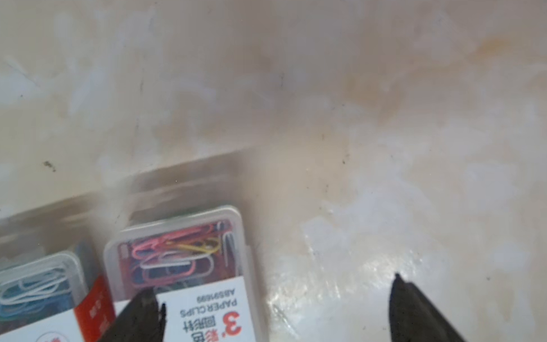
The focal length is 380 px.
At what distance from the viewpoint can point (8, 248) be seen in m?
0.17

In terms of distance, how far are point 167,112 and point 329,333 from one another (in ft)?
0.38

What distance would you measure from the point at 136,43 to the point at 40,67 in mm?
41

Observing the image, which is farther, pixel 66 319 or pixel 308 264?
pixel 308 264

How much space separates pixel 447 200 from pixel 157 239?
0.12 m

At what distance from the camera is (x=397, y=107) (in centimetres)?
16.0

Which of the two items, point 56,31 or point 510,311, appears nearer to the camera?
point 56,31

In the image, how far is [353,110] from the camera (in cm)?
16.0

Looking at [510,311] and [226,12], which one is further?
[510,311]

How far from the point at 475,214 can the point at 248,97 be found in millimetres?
110

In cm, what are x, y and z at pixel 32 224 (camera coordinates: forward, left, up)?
(16.8, 10.2, -1.9)

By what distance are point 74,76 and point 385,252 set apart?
15.0 cm

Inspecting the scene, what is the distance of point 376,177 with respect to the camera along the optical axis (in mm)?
166

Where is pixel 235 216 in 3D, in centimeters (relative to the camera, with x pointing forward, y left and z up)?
(15.2, 1.5, -1.5)

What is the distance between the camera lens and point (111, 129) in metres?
0.16

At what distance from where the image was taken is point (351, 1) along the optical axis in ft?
0.49

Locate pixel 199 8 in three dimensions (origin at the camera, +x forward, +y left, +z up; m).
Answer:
(0.149, 0.031, 0.063)

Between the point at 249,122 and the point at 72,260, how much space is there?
0.274 ft

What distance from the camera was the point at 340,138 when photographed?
162 millimetres

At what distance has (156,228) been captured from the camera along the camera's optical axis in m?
0.15

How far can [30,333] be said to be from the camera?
0.490 feet
